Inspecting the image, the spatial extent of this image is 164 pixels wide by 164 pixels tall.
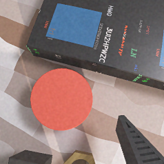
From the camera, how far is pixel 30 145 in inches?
6.76

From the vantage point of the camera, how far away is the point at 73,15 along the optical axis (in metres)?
0.17

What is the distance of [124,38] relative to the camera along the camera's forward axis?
0.16 meters

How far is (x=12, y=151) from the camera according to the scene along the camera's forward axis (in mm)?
171

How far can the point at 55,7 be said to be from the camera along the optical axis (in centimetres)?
16.7

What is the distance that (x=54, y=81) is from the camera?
6.14 inches

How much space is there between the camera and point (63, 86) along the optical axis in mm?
155

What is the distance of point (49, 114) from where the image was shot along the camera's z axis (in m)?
0.15
